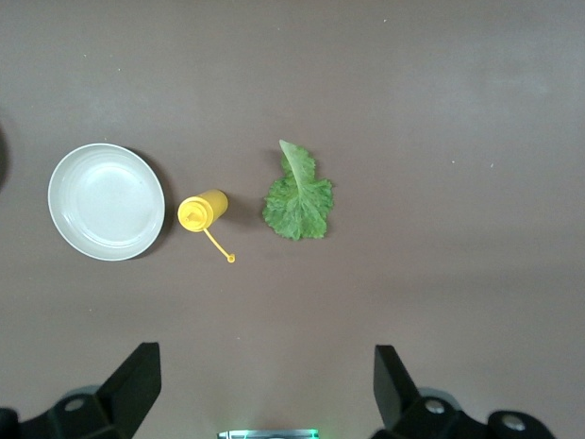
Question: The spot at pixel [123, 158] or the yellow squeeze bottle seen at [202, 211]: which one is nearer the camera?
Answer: yellow squeeze bottle seen at [202, 211]

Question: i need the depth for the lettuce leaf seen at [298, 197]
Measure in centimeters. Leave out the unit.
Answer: 60.1

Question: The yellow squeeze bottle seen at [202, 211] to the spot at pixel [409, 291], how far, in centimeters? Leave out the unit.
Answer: 39.1

